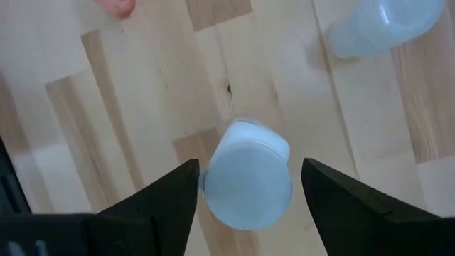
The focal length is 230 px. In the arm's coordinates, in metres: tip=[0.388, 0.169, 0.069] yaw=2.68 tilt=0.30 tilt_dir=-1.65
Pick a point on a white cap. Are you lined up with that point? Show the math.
White cap: pixel (248, 174)
Where the gripper would land: (252, 169)
Offset right in the image ≈ -0.001 m
Offset up in the image ≈ 0.000 m
Image right, in the arm's axes = (cos(yaw), sin(yaw)) = (cos(2.68), sin(2.68)) = (-0.895, 0.445)
Image up, in the arm's axes = (-sin(yaw), cos(yaw)) = (-0.445, -0.895)
Move = offset right × image right + offset up × image up = -0.001 × (-0.895, 0.445) + 0.000 × (-0.445, -0.895) = (0.001, 0.000) m
New position = tip + move = (0.388, 0.169) + (0.001, 0.000) = (0.389, 0.169) m
Length of the move = √(0.001² + 0.000²) = 0.001 m
Lined up (within 0.02 m)? 0.001 < 0.02, so yes
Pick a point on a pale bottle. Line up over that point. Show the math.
Pale bottle: pixel (376, 28)
Where the gripper would land: (252, 169)
Offset right in the image ≈ 0.062 m
Offset up in the image ≈ 0.069 m
Image right, in the arm's axes = (cos(yaw), sin(yaw)) = (cos(2.68), sin(2.68)) = (-0.895, 0.445)
Image up, in the arm's axes = (-sin(yaw), cos(yaw)) = (-0.445, -0.895)
Move = offset right × image right + offset up × image up = 0.062 × (-0.895, 0.445) + 0.069 × (-0.445, -0.895) = (-0.086, -0.034) m
New position = tip + move = (0.388, 0.169) + (-0.086, -0.034) = (0.302, 0.135) m
Length of the move = √((-0.086)² + (-0.034)²) = 0.092 m
Lined up to begin with (within 0.02 m)? 0.092 ≥ 0.02, so no
